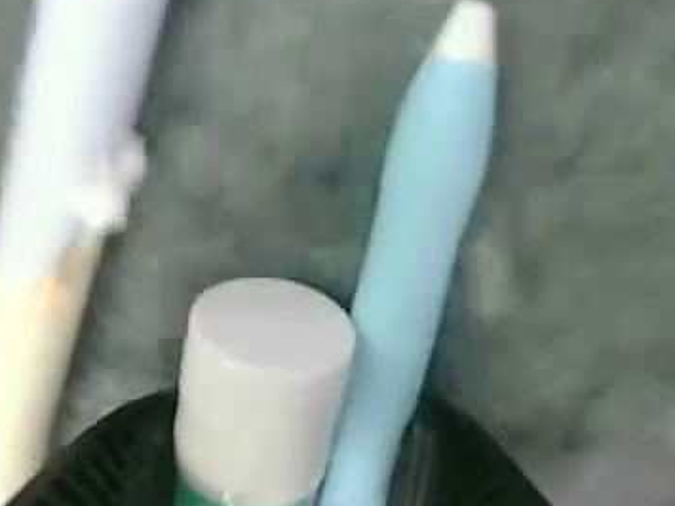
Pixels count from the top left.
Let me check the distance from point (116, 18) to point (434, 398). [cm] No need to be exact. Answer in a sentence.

Measured point to point, point (116, 18) and point (434, 398) are 6 centimeters apart.

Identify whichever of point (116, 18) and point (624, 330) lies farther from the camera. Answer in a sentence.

Of point (116, 18) and point (624, 330), the camera is farther from point (624, 330).

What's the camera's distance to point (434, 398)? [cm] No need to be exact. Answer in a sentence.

Point (434, 398) appears at a camera distance of 12 centimeters.

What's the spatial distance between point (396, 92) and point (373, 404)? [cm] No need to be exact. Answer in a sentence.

distance from point (396, 92) to point (373, 404) is roughly 4 centimeters

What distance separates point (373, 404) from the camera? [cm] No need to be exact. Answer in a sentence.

Point (373, 404) sits 11 centimeters from the camera.

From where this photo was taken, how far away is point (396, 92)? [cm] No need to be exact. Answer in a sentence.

In camera coordinates, point (396, 92) has a depth of 10 centimeters.

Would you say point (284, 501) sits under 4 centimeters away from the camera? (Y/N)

N

